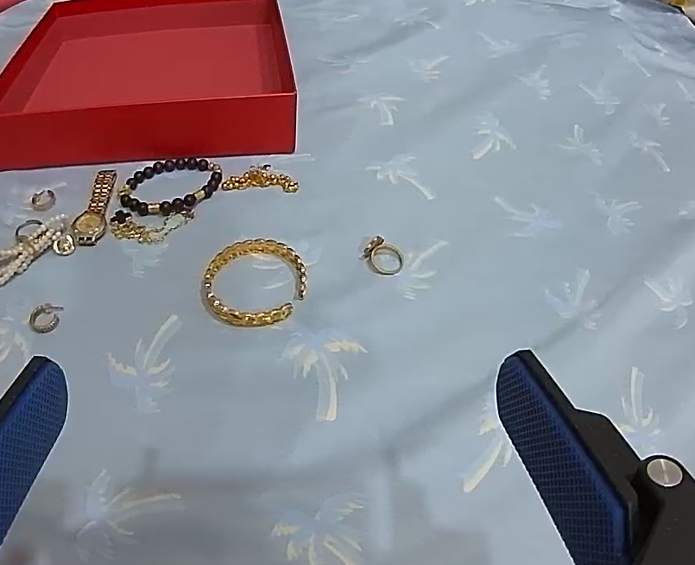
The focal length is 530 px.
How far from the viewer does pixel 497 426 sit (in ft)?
0.836

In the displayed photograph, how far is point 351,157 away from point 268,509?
0.837 ft

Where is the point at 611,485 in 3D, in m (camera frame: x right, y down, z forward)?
(0.043, 0.033, 0.074)

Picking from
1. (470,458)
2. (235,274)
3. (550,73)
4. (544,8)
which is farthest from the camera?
(544,8)

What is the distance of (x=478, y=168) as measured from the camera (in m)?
0.389

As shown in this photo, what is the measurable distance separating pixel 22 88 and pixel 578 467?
49.2 centimetres

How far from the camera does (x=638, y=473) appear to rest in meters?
0.075

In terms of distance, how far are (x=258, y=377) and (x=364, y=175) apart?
0.174 metres

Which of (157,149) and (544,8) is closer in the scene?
(157,149)

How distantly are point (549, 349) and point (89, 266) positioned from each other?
0.272 m

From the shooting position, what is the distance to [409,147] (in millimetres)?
398

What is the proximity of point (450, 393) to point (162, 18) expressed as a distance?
0.472 meters

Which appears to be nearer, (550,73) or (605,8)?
(550,73)

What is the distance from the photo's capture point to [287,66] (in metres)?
0.382

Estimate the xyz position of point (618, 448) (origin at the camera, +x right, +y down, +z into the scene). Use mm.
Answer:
(48, 30, 82)

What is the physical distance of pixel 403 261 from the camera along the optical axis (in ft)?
1.053

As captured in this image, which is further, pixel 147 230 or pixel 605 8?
pixel 605 8

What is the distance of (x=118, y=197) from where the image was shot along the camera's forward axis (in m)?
0.336

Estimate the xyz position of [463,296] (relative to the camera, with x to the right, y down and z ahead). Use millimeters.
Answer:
(67, 9, 308)

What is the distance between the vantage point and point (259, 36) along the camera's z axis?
50.1 cm

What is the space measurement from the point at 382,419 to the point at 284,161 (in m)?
0.205

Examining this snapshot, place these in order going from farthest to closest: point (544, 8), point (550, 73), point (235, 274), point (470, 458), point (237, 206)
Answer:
point (544, 8), point (550, 73), point (237, 206), point (235, 274), point (470, 458)

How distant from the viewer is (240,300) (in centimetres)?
29.2
